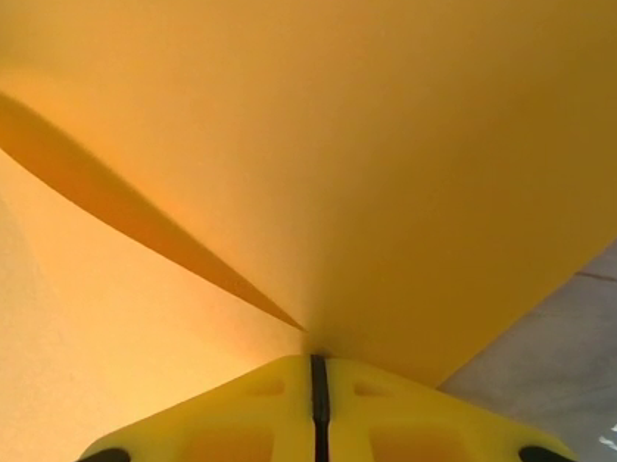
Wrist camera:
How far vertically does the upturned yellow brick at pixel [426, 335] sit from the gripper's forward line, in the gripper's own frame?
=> Not in frame
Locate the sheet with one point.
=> [365, 34]
